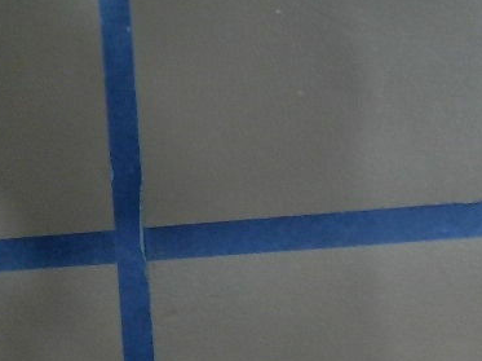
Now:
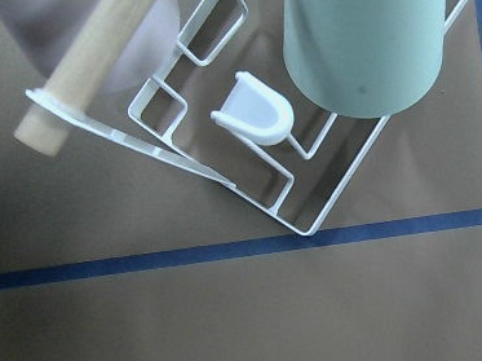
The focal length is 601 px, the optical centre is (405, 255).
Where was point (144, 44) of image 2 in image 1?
out of view
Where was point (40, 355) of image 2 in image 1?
out of view
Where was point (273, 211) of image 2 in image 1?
out of view
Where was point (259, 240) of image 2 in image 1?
out of view
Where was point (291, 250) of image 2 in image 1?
out of view
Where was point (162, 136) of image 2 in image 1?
out of view
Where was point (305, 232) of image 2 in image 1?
out of view
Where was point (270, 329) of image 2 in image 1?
out of view
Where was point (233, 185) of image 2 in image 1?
out of view
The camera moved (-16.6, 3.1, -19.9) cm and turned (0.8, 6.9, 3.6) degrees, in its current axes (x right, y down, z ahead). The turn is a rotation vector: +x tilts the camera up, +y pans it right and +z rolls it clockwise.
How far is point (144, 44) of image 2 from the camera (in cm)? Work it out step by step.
In image 1: out of view, so can't triangulate
Depth by eye ≈ 27.1 cm
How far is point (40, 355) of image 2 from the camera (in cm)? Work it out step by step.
In image 1: out of view, so can't triangulate
Depth by eye ≈ 36.9 cm
